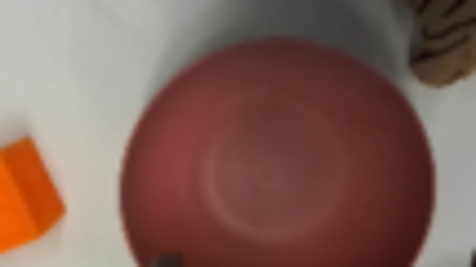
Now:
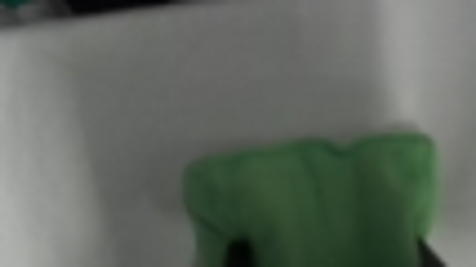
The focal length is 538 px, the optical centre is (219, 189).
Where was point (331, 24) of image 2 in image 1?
out of view
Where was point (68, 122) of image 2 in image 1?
out of view
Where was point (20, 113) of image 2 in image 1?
out of view
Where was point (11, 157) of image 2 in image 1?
out of view
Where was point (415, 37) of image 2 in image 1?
out of view
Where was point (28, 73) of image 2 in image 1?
out of view
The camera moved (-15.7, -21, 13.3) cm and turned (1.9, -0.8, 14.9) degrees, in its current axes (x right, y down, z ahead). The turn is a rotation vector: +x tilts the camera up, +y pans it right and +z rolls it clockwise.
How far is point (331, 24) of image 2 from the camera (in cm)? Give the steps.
In image 1: out of view, so can't triangulate
Depth by eye ≈ 16.4 cm
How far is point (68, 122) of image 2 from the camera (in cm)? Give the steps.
In image 1: out of view, so can't triangulate
Depth by eye ≈ 16.7 cm
